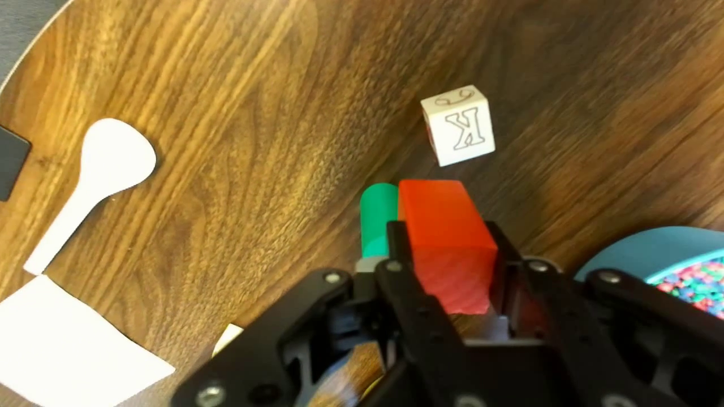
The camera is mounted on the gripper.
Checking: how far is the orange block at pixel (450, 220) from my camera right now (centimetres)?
Approximately 15.4 cm.
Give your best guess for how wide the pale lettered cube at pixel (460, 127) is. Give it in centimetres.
I'd put it at 3.2 cm.
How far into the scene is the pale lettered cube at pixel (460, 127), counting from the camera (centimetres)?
Looks like 21.2 cm.
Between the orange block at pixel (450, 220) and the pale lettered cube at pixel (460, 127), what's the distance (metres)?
About 0.075 m.
